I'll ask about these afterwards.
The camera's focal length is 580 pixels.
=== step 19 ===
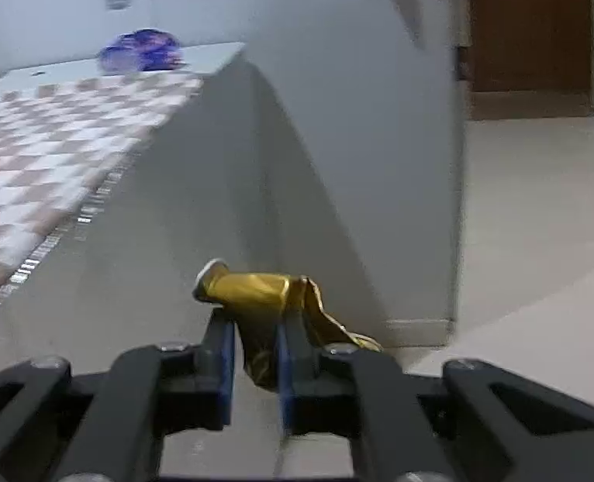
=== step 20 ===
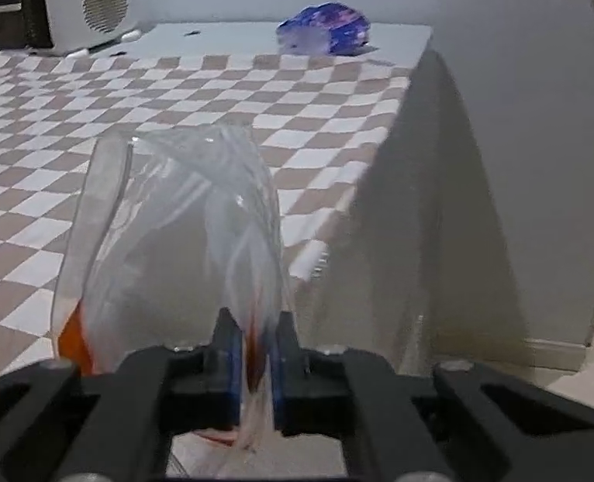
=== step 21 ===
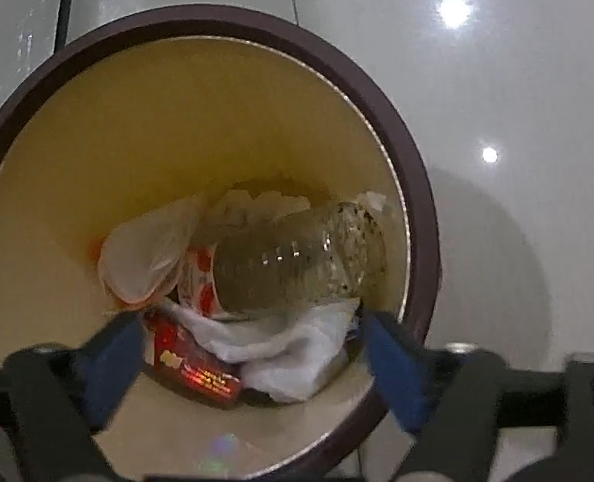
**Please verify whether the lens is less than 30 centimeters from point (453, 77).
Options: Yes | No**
No

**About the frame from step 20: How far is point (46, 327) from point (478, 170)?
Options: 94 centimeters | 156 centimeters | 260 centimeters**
94 centimeters

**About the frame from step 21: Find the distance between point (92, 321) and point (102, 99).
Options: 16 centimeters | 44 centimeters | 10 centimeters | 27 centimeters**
16 centimeters

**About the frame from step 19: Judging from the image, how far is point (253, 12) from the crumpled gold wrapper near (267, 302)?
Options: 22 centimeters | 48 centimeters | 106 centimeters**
106 centimeters

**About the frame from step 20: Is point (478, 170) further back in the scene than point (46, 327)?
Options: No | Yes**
Yes

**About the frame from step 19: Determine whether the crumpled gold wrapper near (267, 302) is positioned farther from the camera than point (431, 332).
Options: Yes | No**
No

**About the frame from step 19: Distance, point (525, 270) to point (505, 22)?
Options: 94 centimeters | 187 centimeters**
187 centimeters

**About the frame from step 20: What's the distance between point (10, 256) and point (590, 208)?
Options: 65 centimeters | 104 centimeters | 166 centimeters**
104 centimeters

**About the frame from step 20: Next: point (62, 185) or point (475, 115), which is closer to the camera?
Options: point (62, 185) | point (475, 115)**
point (62, 185)

